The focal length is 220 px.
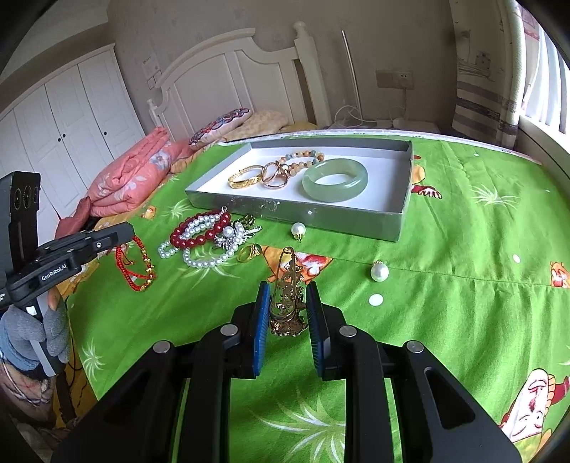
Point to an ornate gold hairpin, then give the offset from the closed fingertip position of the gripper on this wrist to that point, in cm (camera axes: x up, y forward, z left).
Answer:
(288, 299), offset (-0.1, -0.5, 0.0)

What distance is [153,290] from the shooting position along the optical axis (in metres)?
0.206

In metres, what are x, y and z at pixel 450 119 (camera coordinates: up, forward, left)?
(0.533, 0.693, -0.754)

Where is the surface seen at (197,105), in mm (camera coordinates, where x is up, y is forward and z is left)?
(913, 1251, 623)

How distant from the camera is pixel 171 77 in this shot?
113.1cm

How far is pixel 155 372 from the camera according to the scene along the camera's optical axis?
0.052m

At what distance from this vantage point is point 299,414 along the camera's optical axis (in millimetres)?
97

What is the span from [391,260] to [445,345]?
3.18 inches

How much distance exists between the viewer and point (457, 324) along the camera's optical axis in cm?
10.5

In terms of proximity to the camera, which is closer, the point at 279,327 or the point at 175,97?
the point at 279,327

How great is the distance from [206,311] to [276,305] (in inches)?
3.30

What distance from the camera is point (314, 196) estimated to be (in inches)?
9.47

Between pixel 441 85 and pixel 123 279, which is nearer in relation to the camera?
pixel 123 279

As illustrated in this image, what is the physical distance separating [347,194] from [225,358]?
19.9 cm

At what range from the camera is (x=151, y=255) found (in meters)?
0.256

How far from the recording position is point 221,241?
0.742 ft

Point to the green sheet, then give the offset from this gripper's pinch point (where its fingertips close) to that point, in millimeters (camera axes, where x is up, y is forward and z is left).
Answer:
(445, 249), offset (24, 20, -133)

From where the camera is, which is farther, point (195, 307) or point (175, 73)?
point (175, 73)

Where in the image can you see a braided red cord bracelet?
(137, 265)

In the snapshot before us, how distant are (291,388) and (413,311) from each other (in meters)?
0.095
